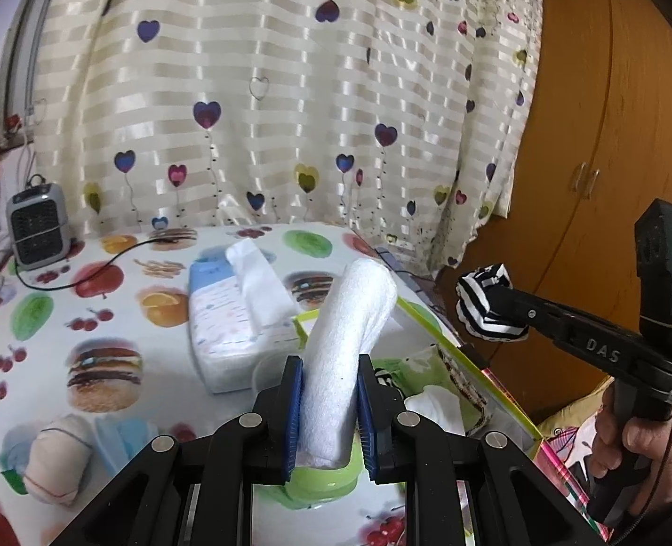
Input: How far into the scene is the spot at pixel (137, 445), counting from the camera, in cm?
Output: About 15.2 cm.
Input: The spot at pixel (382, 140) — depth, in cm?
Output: Its depth is about 73.0 cm.
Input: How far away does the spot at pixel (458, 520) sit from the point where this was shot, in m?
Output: Maybe 0.039 m.
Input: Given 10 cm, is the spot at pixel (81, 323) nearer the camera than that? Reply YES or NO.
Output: NO.
